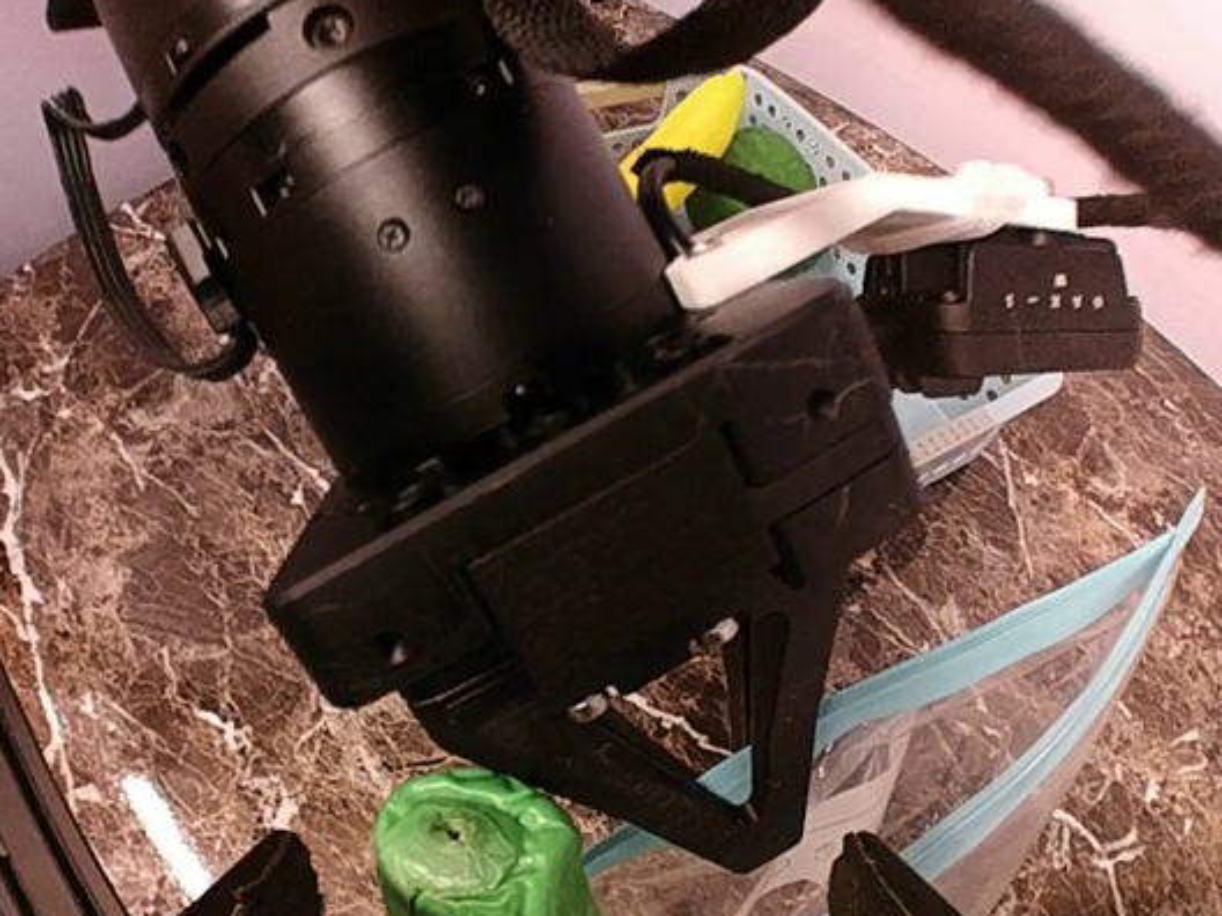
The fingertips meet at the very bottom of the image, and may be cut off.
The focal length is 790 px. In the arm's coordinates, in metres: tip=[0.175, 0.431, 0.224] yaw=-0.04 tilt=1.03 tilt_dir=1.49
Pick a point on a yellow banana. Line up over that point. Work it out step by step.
Yellow banana: pixel (697, 121)
Where the gripper would land: (573, 880)
Gap right in the image ≈ 0.076 m
Gap up in the image ≈ 0.377 m
Image right, in the arm's axes = (cos(yaw), sin(yaw)) = (cos(-0.04), sin(-0.04)) = (0.999, -0.040)
Image up, in the arm's axes = (-sin(yaw), cos(yaw)) = (0.040, 0.999)
Move = gap right * image right + gap up * image up = 0.076 * (0.999, -0.040) + 0.377 * (0.040, 0.999) = (0.091, 0.374) m
Goal = tip + move = (0.175, 0.431) + (0.091, 0.374) = (0.266, 0.805) m
Distance to move = sqrt(0.091^2 + 0.374^2) = 0.385 m
Lined up already (within 0.02 m)? 0.385 >= 0.02, so no
